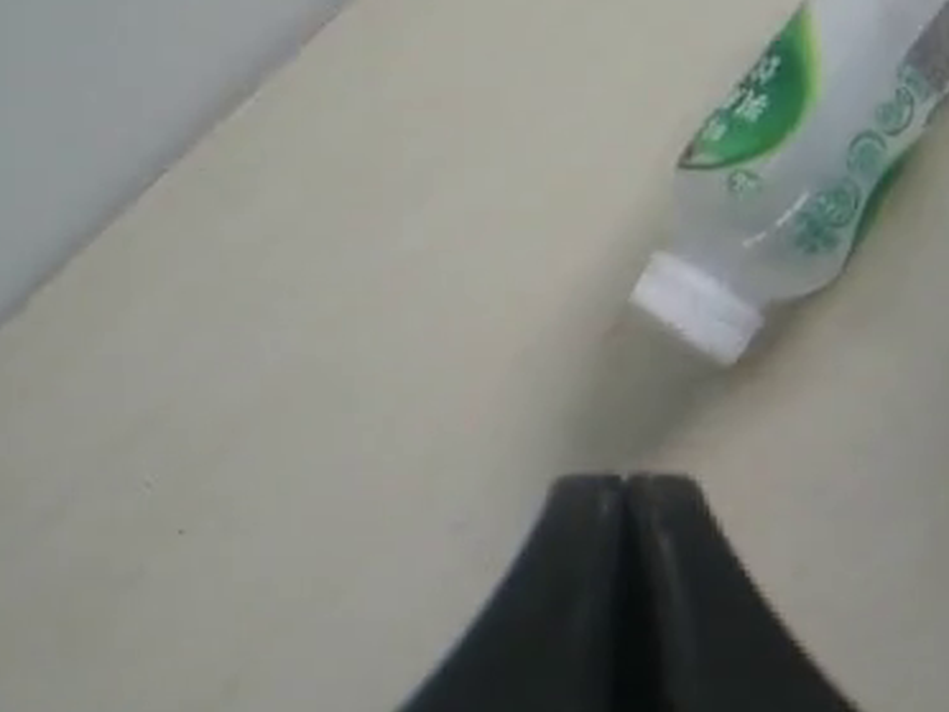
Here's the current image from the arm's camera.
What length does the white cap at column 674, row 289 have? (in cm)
4.0 cm
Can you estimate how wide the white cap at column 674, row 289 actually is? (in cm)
2.0 cm
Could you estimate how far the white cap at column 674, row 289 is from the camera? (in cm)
38.6 cm
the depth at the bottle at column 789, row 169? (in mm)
378 mm
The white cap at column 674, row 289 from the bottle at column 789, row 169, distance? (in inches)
2.0 in
